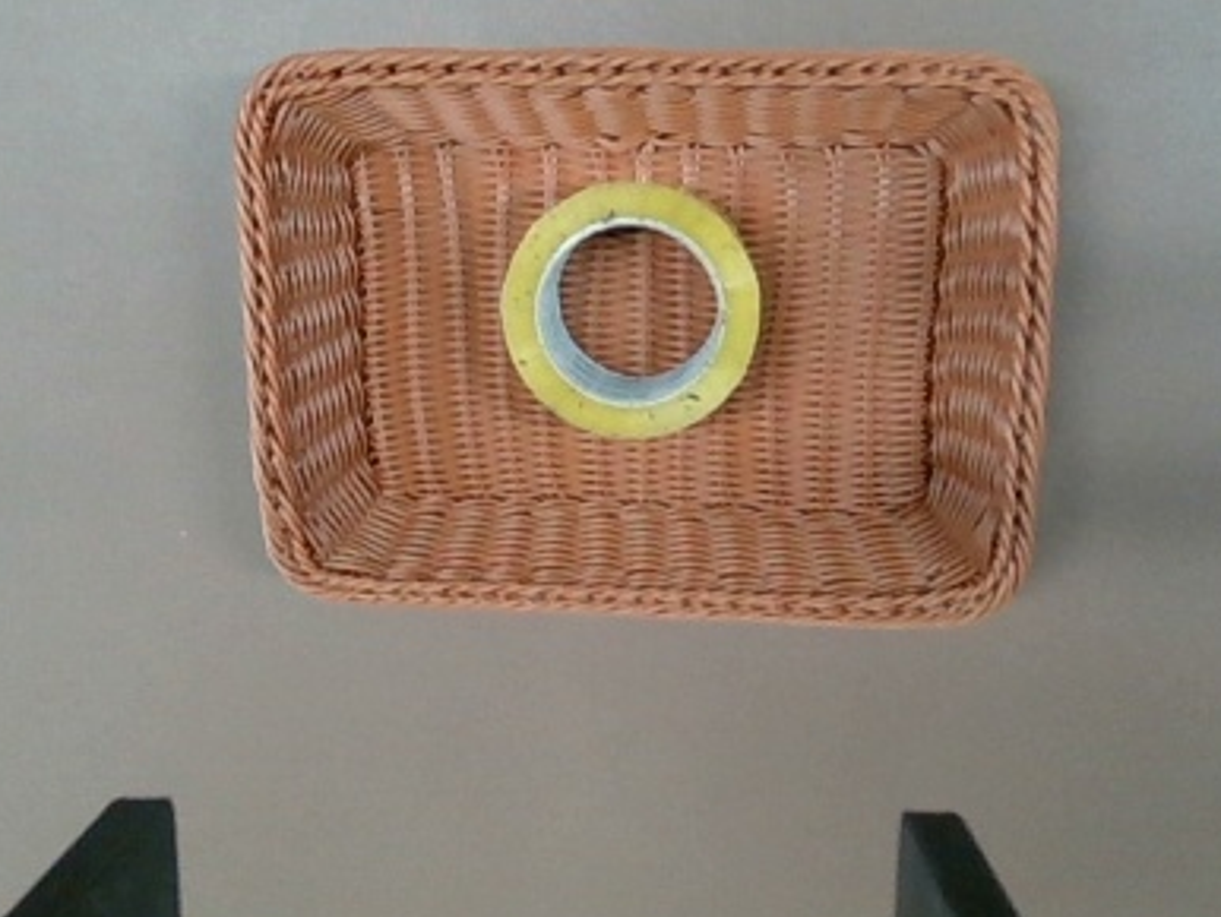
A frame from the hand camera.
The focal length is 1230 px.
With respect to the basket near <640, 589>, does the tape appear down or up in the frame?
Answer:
up
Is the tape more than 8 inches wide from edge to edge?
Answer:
Nope
